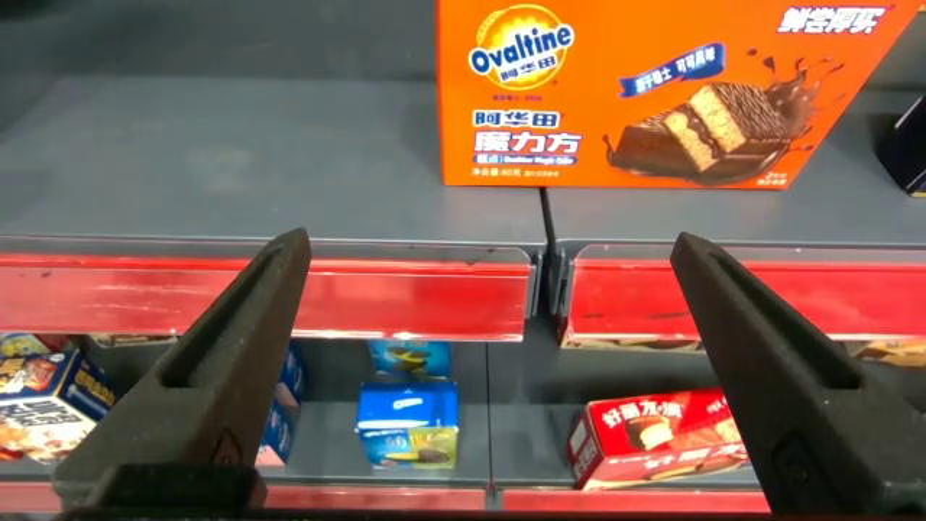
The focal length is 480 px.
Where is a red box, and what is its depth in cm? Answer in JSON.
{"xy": [647, 439], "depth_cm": 47.1}
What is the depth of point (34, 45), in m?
0.328
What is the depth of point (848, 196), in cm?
23.5
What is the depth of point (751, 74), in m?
0.191
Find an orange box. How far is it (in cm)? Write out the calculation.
Location: (663, 94)
Edges: (440, 94), (854, 94)
Span in the image = 854 - 440 = 414 px
True span ~ 17.3 cm
Distance = focal length * true span / span in the image = 480 * 17.3 / 414 = 20.1 cm
